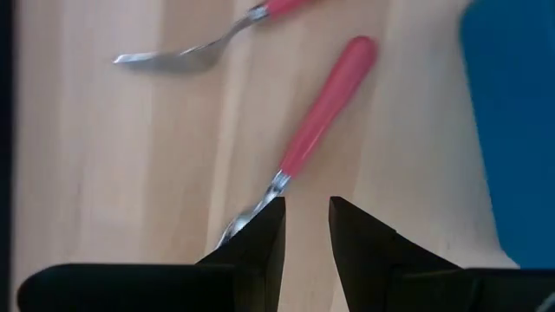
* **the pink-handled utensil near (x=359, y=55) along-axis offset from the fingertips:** 8 centimeters
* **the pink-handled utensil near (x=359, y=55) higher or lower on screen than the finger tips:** higher
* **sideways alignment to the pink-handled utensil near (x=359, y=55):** right by 4 centimeters
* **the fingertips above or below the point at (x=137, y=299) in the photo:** above
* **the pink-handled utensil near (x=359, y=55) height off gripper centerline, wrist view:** up by 6 centimeters
